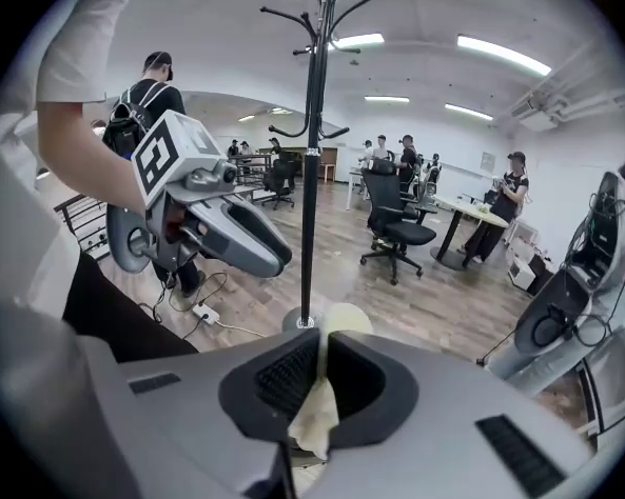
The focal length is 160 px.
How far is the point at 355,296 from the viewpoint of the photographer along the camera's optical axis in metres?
1.23

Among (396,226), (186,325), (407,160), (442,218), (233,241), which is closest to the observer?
(233,241)

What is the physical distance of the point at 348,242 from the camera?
200.7cm

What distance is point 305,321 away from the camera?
942mm

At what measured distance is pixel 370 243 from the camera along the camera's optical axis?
200.1 cm

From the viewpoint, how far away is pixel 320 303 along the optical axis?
1170mm

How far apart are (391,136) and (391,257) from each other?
4.84 m

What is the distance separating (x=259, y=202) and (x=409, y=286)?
10.426ft

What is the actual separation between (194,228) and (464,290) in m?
2.09

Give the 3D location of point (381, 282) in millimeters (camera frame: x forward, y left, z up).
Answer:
(1377, -630, -307)

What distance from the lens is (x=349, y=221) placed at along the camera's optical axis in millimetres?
2619

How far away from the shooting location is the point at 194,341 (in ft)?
2.67

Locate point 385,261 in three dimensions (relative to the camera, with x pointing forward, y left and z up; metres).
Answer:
(1.665, -0.806, -0.134)

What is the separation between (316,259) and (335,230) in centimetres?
80.2

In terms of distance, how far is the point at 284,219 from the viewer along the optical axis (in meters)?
2.56

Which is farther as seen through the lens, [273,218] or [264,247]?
[273,218]

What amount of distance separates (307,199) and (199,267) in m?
1.47

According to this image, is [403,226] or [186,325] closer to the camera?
[186,325]

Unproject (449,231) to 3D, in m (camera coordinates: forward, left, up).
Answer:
(1.573, -1.677, 0.237)

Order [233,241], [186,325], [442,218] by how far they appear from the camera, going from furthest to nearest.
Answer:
[442,218] > [186,325] > [233,241]

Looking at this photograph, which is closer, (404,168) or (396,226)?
(396,226)

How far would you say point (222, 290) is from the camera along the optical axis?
1225mm

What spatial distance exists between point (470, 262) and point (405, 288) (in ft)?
4.85
